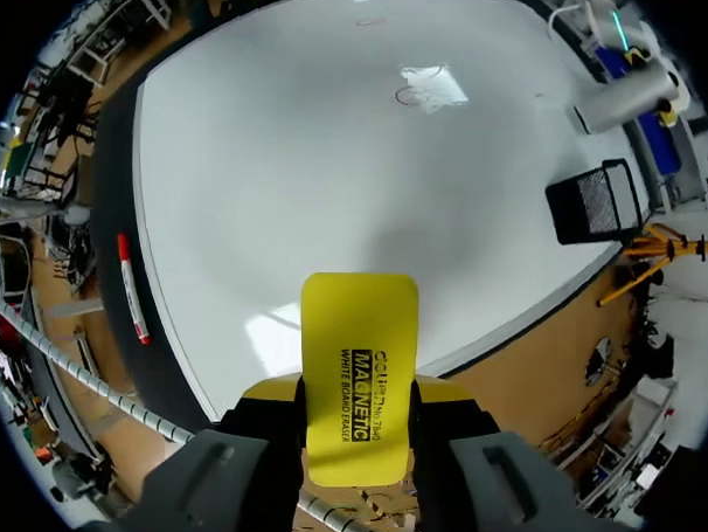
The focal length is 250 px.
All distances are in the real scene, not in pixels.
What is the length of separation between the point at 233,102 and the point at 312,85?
0.313 ft

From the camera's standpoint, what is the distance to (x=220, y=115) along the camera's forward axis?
0.215 metres

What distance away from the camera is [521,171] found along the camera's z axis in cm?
21.3

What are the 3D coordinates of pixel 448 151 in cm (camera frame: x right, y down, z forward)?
(9.3, -11.4, 21.4)

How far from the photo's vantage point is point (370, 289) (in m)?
0.094

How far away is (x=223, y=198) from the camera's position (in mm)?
215

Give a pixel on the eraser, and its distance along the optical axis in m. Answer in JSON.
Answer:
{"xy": [360, 359], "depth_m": 0.089}

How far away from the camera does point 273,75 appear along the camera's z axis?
0.704 ft

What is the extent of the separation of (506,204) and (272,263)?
239mm

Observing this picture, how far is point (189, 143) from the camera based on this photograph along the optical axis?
21.5 centimetres

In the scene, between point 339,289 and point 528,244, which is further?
point 528,244

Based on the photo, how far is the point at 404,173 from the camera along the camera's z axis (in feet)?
0.703

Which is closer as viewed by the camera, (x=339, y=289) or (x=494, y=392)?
(x=339, y=289)

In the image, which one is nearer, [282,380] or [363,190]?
[282,380]

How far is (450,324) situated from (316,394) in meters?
0.167

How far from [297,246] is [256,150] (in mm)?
110

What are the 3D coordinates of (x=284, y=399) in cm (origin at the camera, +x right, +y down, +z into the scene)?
(-2.5, 4.7, 7.6)

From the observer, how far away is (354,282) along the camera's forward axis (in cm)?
9.4
